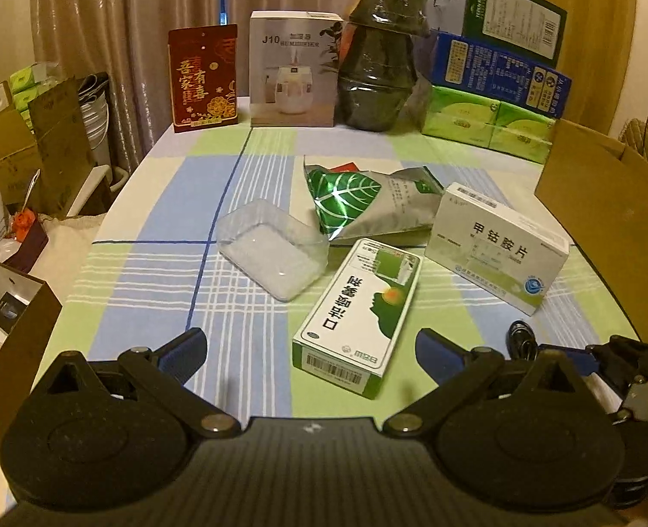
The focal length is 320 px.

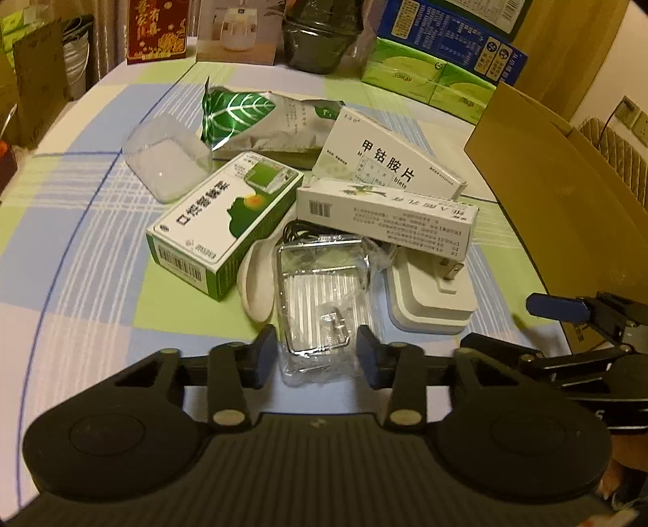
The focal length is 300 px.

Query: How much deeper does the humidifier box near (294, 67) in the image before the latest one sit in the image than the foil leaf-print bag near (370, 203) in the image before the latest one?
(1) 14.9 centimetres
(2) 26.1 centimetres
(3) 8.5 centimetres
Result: 1
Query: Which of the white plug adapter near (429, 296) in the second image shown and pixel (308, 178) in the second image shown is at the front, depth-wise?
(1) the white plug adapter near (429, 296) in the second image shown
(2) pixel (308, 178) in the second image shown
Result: 1
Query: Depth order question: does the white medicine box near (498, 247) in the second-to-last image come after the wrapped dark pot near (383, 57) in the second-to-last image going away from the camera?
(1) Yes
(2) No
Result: 2
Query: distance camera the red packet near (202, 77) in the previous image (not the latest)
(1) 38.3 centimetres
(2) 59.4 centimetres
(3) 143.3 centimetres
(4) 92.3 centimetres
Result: 1
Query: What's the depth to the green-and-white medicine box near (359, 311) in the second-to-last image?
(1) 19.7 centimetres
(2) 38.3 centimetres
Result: 1
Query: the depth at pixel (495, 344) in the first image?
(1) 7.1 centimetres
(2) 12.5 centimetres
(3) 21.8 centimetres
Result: 3
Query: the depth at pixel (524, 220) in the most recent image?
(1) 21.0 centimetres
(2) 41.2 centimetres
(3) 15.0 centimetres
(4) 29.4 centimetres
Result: 4
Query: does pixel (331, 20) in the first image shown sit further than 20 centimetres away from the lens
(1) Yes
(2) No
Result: 1
